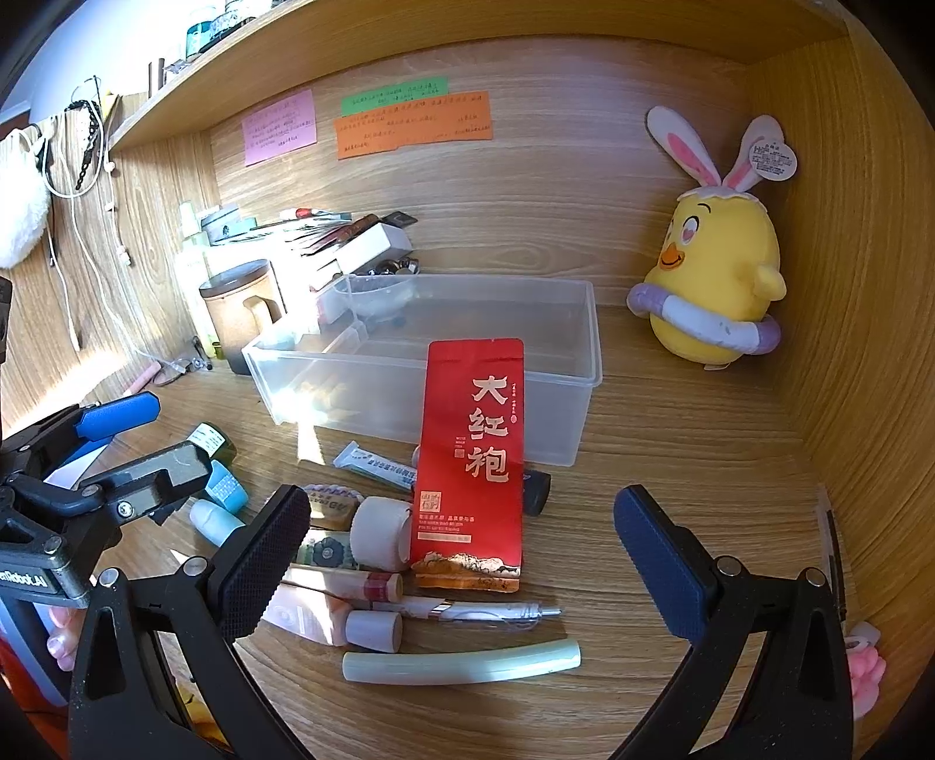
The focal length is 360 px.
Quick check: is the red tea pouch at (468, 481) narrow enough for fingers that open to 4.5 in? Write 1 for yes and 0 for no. 1
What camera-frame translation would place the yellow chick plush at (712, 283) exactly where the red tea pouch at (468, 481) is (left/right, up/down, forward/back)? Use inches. 8.0 in left, 5.2 in down, 2.4 in back
